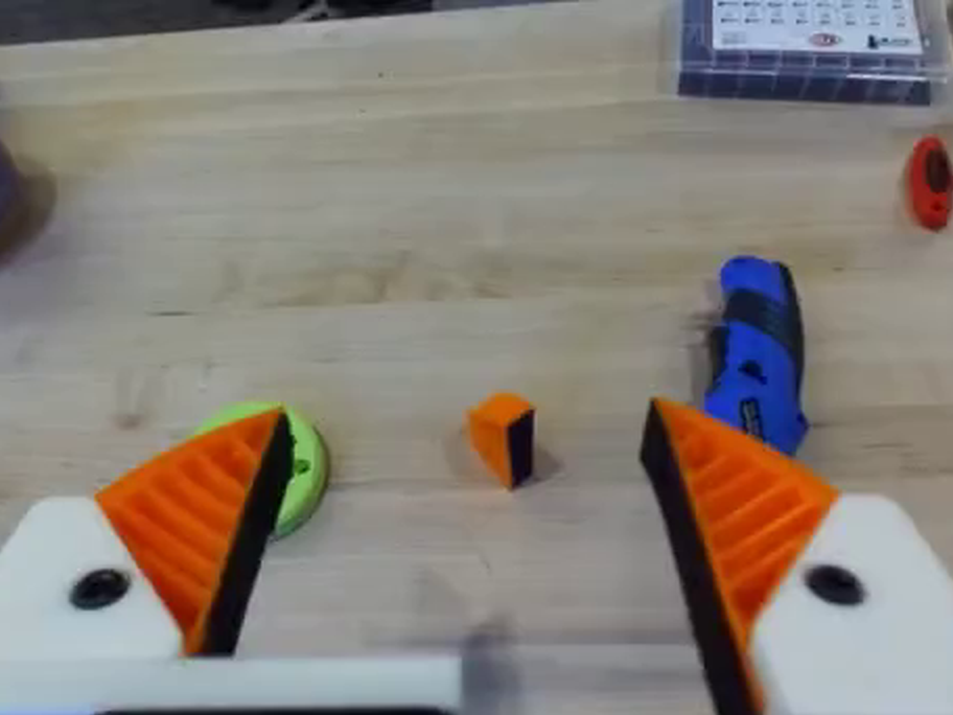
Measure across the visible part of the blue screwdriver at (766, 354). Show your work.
Actual span: about 5.3 cm
Opposite edges: (708, 349), (803, 358)
Span in the image = sqrt((803 - 708)^2 + (358 - 349)^2) = 95 px
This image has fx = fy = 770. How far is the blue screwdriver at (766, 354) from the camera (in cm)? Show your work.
Depth = focal length * actual span / span in the image = 770 * 5.3 / 95 = 43.0 cm
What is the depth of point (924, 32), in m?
0.57
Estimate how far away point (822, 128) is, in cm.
57.4
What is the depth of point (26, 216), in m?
0.60
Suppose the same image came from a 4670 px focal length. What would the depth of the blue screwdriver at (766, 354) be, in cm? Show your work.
Depth = focal length * actual span / span in the image = 4670 * 5.3 / 95 = 260.5 cm
